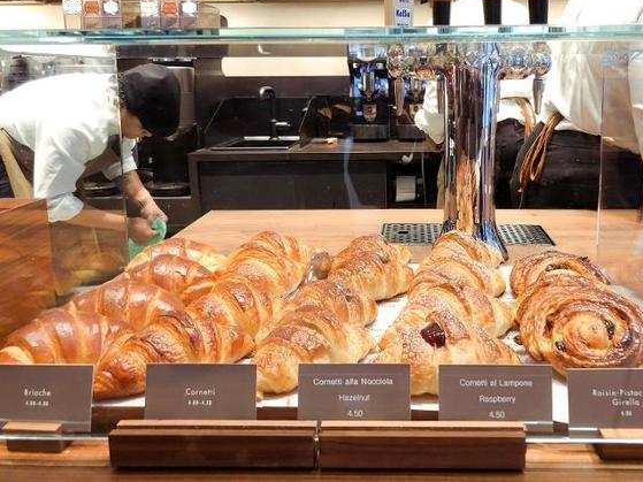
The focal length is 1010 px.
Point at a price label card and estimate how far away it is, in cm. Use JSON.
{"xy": [627, 399], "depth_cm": 78.1}
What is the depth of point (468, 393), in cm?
78.1
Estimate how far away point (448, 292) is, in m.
0.941
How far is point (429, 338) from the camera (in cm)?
84.5
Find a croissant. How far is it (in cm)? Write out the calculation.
Position in the image: (166, 350)
Opposite edges: (94, 375), (238, 329)
Size in the image = sqrt((238 - 94)**2 + (375 - 329)**2) = 151 px
Actual size ~ 12.5 cm
Depth = focal length * actual size / size in the image = 1010 * 12.5 / 151 = 83.6 cm
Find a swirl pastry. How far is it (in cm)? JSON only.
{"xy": [586, 329], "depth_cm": 83.3}
